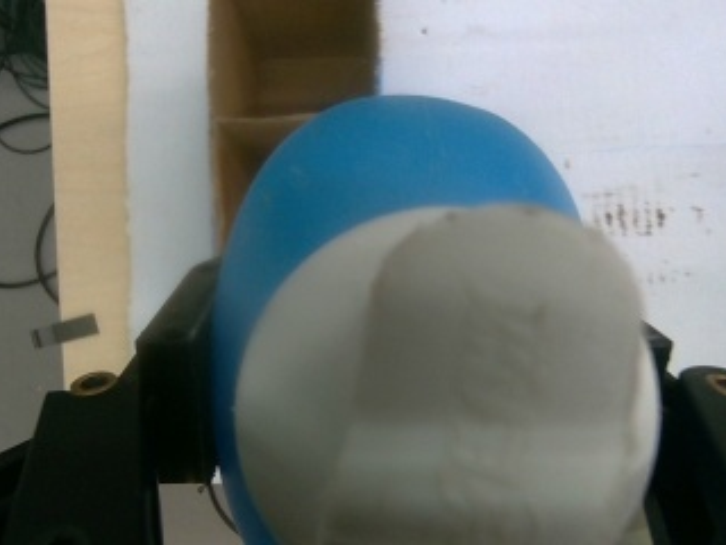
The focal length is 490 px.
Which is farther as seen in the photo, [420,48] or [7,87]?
[7,87]

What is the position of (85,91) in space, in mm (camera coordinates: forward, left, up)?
(458, 270, 175)

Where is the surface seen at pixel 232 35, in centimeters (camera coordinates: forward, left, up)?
(33.3, 9.0, 16.4)

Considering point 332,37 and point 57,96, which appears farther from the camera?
point 57,96

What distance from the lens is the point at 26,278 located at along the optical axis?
110.2cm

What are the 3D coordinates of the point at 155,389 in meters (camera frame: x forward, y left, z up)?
(0.076, 0.033, -0.019)

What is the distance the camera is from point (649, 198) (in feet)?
1.490

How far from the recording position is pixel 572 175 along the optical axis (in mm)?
453

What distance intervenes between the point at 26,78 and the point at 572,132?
120.0 cm

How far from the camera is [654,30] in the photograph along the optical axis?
1.477ft

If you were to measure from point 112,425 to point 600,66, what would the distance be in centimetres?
49.9

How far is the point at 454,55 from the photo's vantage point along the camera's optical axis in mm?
447

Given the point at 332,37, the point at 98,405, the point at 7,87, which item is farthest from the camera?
the point at 7,87

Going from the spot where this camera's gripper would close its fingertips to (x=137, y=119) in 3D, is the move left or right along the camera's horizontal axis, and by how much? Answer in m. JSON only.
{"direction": "left", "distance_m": 0.214}

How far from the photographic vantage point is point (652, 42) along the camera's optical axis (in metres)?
0.450

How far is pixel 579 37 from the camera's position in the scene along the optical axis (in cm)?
44.9

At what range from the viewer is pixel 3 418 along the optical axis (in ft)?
3.668

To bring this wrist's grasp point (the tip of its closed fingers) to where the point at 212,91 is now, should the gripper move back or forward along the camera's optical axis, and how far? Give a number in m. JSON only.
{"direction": "forward", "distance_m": 0.166}

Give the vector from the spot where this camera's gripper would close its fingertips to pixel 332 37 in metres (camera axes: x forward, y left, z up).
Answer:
(0.299, 0.028, 0.205)

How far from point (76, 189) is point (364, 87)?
0.295 metres

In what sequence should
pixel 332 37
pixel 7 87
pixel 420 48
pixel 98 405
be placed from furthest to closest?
1. pixel 7 87
2. pixel 420 48
3. pixel 332 37
4. pixel 98 405

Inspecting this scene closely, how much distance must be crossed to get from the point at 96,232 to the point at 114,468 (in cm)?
47.3

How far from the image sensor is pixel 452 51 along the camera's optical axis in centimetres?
44.7

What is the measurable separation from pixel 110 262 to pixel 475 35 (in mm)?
404

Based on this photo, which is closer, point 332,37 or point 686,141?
point 332,37

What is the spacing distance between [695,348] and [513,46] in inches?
12.40

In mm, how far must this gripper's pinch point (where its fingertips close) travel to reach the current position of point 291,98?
371
